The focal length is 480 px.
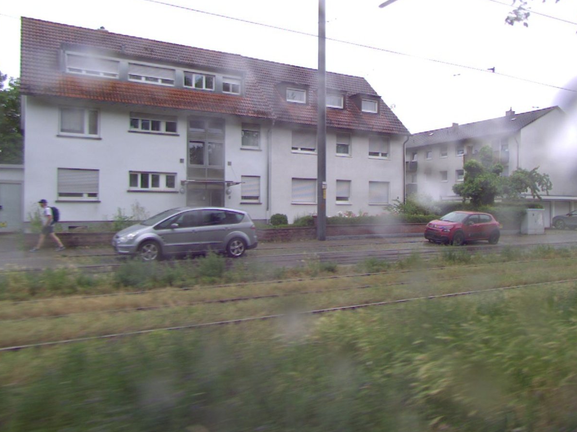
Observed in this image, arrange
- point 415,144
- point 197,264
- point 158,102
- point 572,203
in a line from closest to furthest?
point 197,264 → point 158,102 → point 572,203 → point 415,144

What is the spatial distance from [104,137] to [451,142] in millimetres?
41672

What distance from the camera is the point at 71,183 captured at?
22071mm

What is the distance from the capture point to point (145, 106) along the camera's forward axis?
76.9ft

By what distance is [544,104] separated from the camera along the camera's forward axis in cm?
4925

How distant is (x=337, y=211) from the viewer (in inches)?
1014

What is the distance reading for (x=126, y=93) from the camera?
22672 mm

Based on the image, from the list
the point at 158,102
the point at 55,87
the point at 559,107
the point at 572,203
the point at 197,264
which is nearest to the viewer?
the point at 197,264

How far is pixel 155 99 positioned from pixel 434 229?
14.6m

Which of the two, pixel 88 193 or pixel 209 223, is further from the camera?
pixel 88 193

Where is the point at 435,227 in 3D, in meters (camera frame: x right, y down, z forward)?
(6.81, 0.53, 21.91)

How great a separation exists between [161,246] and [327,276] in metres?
6.48

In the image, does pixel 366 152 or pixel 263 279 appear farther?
pixel 366 152

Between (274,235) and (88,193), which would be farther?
(88,193)

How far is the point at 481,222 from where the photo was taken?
22.3 m

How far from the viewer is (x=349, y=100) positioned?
31.3 meters

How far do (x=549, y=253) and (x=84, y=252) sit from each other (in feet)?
50.9

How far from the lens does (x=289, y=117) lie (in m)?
26.7

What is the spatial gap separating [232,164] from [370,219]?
7.93 meters

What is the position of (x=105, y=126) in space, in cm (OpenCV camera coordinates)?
(-870, -410, 2258)

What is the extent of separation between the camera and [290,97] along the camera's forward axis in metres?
28.7

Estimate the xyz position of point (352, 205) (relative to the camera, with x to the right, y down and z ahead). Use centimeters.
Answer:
(402, -63, 2960)

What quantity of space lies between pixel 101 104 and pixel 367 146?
15.9 meters
